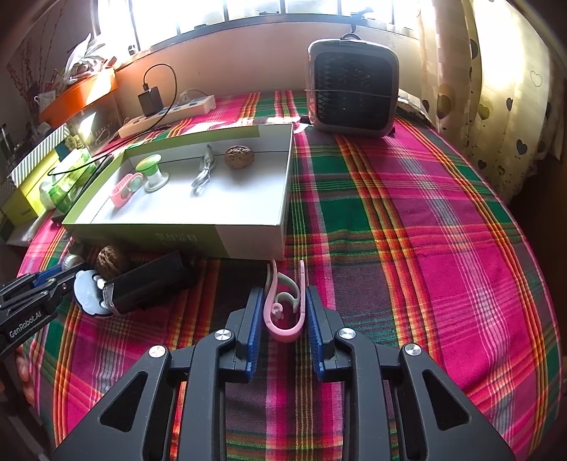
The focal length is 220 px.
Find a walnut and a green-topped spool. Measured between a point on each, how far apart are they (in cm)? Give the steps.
Walnut: pixel (240, 156), depth ≈ 20.0 cm
Green-topped spool: pixel (151, 170), depth ≈ 19.9 cm
Gap across the image ≈ 10.2 cm
Depth gap = 20.0 - 19.9 = 0.1 cm
Total distance = √(gap across the image² + depth gap²) = √(10.2² + 0.1²) = 10.2 cm
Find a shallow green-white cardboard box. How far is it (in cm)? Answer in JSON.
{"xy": [247, 237], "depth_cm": 12.7}
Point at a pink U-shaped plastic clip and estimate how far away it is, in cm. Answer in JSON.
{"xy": [285, 308], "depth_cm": 12.0}
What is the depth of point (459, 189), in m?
0.18
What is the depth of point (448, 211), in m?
0.16
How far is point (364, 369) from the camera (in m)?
0.06
